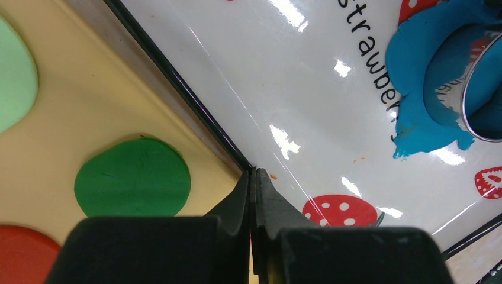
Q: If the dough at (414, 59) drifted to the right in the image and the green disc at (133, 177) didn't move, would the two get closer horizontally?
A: no
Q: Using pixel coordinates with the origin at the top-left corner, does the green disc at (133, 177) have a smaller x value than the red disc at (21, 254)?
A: no
